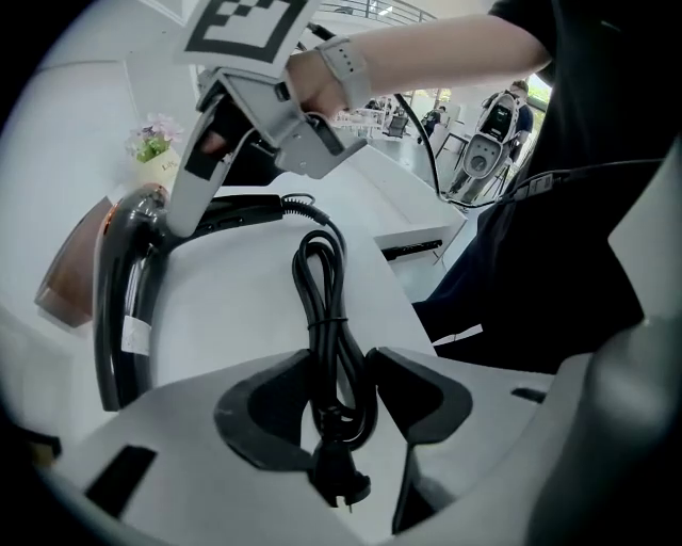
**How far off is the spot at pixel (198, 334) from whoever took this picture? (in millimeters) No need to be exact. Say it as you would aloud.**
one hundred eight millimetres

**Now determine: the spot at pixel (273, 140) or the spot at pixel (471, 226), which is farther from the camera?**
the spot at pixel (471, 226)

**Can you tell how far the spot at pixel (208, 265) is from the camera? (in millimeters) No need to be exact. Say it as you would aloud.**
one hundred forty-seven millimetres

